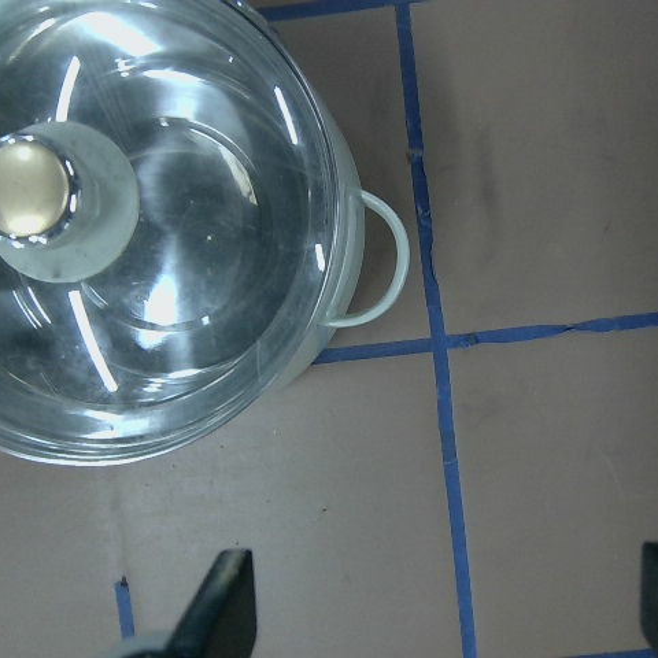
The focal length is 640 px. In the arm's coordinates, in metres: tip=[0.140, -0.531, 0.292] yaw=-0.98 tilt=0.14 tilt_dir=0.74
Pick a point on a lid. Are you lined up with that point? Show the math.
Lid: pixel (206, 163)
Spot straight below the gripper: (424, 420)
Offset right in the image ≈ -0.118 m
Offset up in the image ≈ 0.156 m
Image right, in the arm's axes = (cos(yaw), sin(yaw)) = (cos(-0.98), sin(-0.98)) = (0.557, -0.830)
Image up, in the arm's axes = (-sin(yaw), cos(yaw)) = (0.830, 0.557)
Move = offset right · image right + offset up · image up = -0.118 · (0.557, -0.830) + 0.156 · (0.830, 0.557) = (0.064, 0.185) m
New position = tip + move = (0.140, -0.531) + (0.064, 0.185) = (0.204, -0.346) m
Distance to move = √(0.064² + 0.185²) = 0.196 m
Lined up (within 0.02 m)? 0.196 ≥ 0.02, so no
